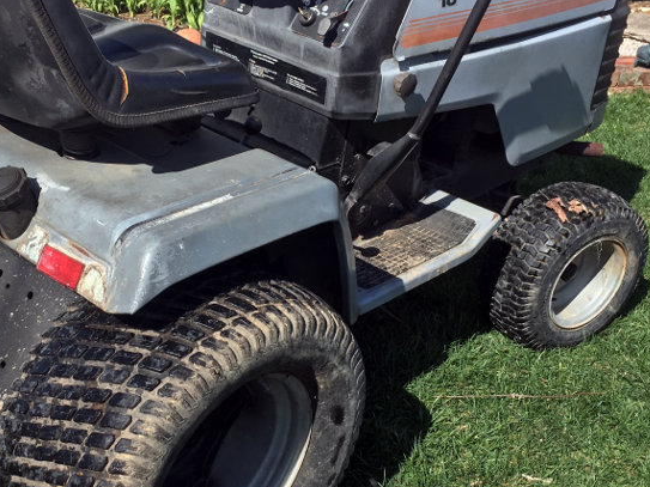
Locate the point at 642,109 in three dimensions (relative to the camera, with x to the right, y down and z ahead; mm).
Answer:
(1915, -809, 5505)

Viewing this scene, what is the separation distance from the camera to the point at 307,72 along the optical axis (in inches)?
105

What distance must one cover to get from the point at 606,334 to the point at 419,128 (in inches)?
53.8

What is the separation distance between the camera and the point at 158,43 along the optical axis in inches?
94.0

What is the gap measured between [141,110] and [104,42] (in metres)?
0.57

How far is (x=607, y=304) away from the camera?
3354 millimetres

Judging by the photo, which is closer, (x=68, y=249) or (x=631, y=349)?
(x=68, y=249)

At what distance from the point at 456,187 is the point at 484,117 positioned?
28 cm

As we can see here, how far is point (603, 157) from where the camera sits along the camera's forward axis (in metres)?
4.88

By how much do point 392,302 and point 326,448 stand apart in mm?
1298

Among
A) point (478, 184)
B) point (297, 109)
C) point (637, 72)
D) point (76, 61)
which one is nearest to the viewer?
point (76, 61)

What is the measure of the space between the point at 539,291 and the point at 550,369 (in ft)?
1.09

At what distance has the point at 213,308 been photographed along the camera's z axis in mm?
1933

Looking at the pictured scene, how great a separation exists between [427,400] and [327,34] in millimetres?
1256

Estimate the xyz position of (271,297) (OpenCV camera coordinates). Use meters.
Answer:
(-0.13, 0.12, 2.01)

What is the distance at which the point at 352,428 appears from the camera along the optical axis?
2255 millimetres

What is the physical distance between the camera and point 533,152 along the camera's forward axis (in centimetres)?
316

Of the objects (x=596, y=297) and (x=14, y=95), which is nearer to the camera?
(x=14, y=95)

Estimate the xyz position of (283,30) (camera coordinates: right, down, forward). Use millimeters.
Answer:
(-131, -656, 2723)

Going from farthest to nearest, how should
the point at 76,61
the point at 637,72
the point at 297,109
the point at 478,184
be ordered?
the point at 637,72, the point at 478,184, the point at 297,109, the point at 76,61

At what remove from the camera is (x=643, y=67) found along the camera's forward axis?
19.4 feet

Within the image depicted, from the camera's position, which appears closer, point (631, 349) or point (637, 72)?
point (631, 349)

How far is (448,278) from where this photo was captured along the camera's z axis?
3643mm
